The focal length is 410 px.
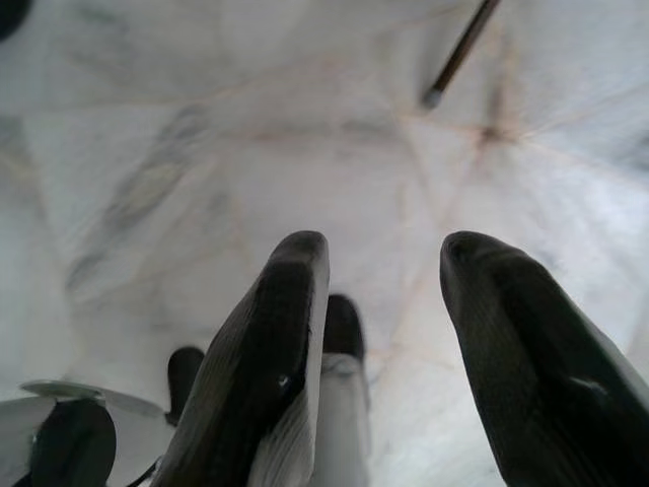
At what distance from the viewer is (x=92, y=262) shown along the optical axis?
0.710m

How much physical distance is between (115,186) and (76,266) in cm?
15.4

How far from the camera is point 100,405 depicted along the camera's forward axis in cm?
33.9

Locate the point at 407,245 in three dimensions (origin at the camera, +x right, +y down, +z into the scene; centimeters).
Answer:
(14.0, 1.0, 66.8)

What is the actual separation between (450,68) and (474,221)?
0.241 m

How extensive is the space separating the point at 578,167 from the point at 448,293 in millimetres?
697

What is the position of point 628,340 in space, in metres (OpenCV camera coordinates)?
(0.493, 0.163, 0.655)

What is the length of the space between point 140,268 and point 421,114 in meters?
0.534

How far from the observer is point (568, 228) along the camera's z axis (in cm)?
66.2

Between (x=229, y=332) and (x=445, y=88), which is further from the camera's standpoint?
(x=445, y=88)

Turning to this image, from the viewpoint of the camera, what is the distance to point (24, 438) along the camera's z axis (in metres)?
0.272

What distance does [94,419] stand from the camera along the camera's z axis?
324mm

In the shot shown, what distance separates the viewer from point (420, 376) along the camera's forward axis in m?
0.648

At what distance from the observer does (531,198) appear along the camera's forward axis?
0.664 metres

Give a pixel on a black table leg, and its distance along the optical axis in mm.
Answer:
[461, 50], 607 mm

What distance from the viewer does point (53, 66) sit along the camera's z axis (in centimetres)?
86.7

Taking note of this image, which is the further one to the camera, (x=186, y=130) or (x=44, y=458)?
(x=186, y=130)
